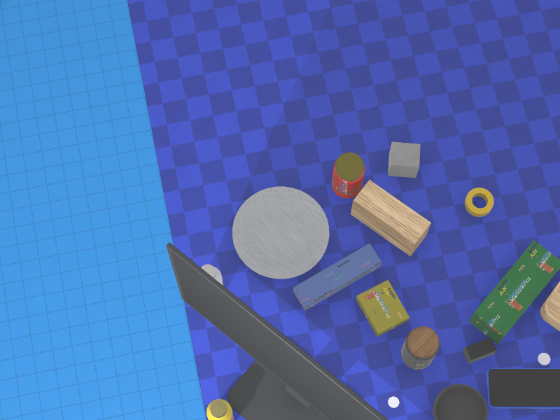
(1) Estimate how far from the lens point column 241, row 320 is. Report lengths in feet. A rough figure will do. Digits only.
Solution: 6
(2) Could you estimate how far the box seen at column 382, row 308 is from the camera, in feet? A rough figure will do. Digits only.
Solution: 8
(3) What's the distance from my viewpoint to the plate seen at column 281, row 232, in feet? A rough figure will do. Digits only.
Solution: 8
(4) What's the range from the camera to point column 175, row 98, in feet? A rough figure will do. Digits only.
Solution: 8
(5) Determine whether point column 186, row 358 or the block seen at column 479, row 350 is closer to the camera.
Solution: block seen at column 479, row 350
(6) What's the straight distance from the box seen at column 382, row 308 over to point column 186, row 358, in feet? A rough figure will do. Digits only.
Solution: 3
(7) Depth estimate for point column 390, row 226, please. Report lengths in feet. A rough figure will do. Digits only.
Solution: 8
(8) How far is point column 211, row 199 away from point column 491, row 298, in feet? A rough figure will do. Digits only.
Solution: 2
